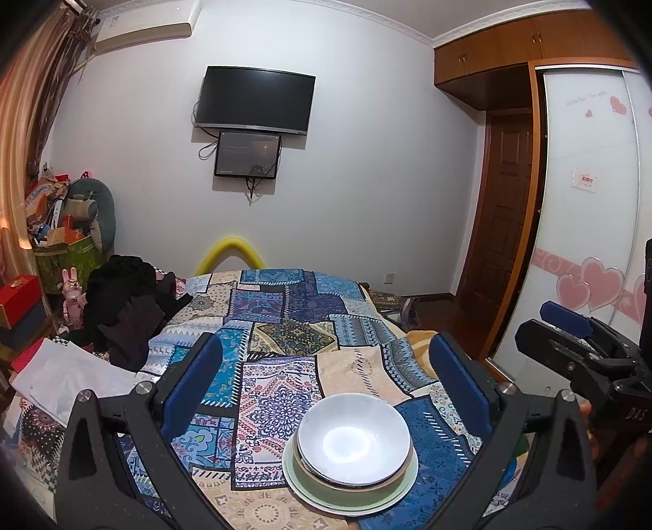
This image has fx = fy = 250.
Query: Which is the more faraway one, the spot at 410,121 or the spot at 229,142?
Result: spot at 410,121
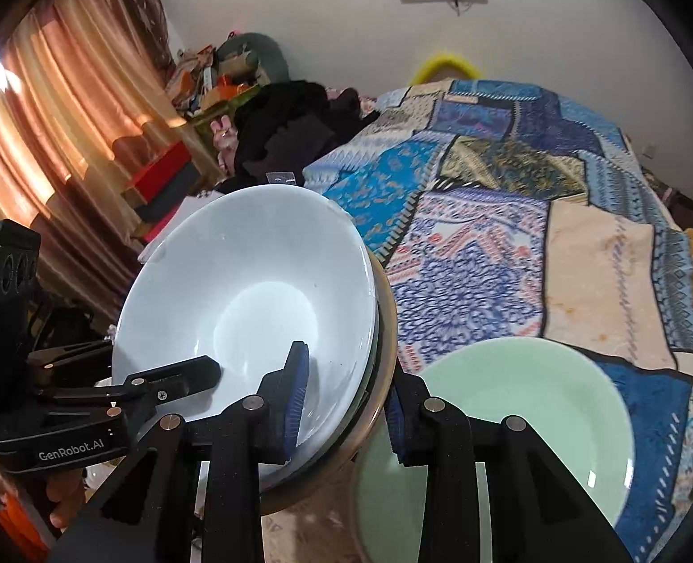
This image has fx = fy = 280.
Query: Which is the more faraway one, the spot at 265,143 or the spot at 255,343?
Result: spot at 265,143
